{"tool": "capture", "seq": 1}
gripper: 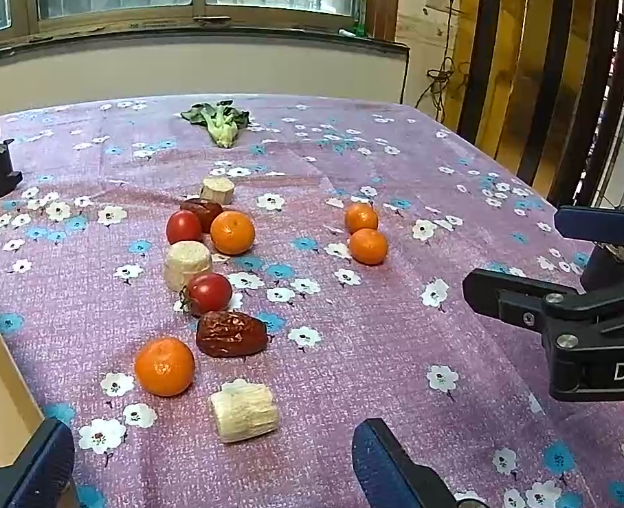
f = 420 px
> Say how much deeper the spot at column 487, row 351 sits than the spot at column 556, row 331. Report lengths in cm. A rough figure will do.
17 cm
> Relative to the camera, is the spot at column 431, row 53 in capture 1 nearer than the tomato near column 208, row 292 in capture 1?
no
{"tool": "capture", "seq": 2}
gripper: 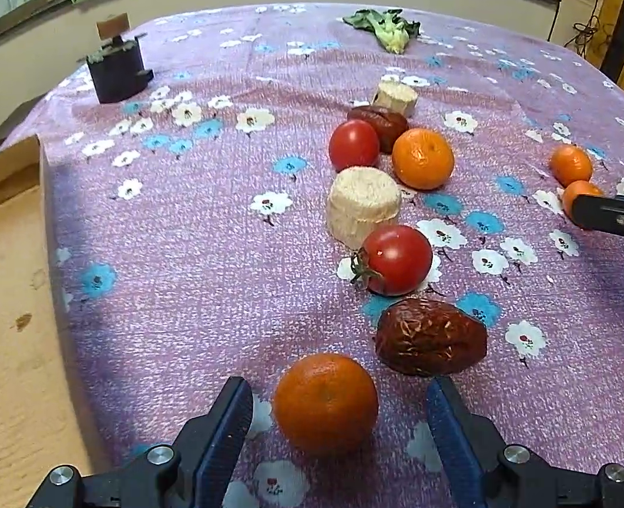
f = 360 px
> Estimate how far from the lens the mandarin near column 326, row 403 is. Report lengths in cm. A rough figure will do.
10 cm
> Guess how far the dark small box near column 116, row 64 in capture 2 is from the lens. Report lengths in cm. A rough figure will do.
28 cm
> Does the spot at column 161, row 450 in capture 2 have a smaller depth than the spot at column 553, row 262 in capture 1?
yes
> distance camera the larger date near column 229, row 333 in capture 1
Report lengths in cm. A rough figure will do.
25 cm
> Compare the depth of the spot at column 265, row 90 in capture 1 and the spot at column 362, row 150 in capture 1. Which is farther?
the spot at column 265, row 90 in capture 1
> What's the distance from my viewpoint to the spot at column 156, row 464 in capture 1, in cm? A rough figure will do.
18 cm
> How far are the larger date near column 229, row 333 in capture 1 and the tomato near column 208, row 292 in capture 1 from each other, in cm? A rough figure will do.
4 cm
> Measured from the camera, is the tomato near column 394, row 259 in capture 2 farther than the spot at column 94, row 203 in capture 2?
no
